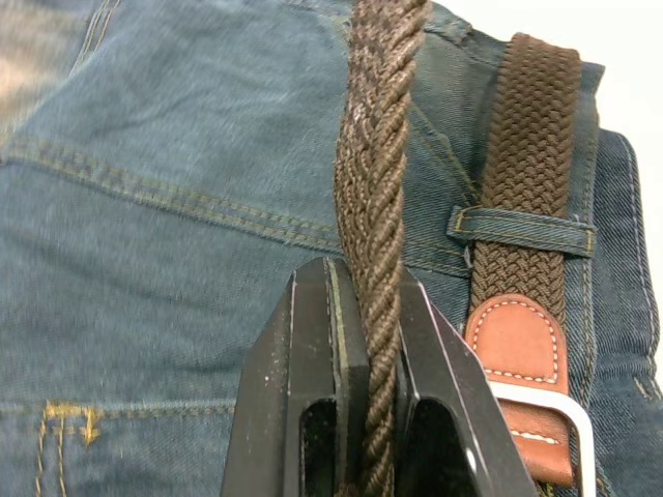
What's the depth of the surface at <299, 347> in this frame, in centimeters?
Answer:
About 6 centimeters.
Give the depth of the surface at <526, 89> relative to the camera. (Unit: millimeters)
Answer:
About 161 millimeters.
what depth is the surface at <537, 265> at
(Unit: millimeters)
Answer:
About 136 millimeters.
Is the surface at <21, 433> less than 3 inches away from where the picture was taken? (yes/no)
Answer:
No.
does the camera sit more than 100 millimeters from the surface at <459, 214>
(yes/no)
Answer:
Yes.
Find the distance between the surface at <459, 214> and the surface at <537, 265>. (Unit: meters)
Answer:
About 0.03 meters.
